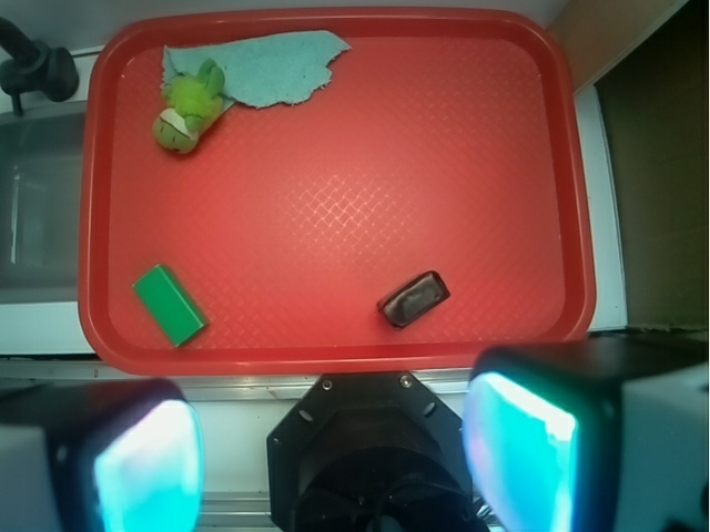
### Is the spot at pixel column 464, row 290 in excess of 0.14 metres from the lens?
yes

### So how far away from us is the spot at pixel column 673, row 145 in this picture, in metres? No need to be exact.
Around 0.25 metres.

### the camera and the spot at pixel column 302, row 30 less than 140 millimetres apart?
no

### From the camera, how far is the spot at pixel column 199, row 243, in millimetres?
301 millimetres, roughly.

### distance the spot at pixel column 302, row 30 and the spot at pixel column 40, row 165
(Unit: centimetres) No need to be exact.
That's roughly 27 centimetres.

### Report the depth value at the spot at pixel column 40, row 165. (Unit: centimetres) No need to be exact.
It's 31 centimetres away.

